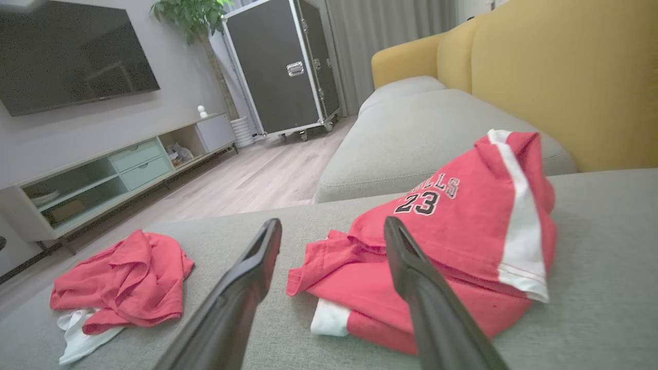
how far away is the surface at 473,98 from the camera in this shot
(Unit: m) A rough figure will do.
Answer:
about 0.98 m
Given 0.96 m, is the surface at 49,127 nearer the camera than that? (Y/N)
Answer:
N
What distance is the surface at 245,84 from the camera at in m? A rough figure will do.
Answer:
about 2.53 m
